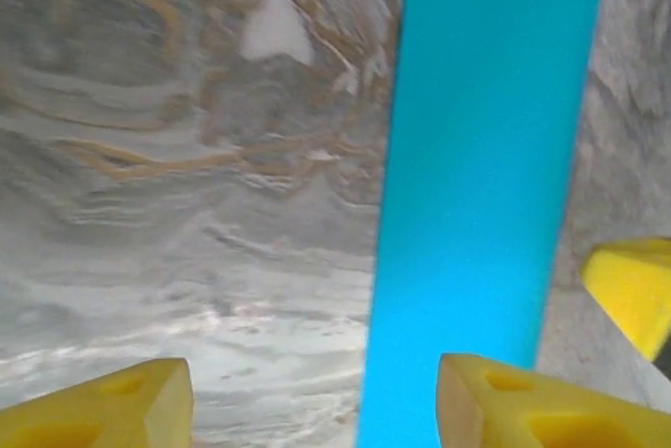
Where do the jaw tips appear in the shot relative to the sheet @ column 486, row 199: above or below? below
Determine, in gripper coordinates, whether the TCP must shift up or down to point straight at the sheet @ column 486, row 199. down
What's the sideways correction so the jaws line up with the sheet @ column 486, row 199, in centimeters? right by 6.5
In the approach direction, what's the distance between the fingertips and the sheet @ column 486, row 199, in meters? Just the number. 0.119
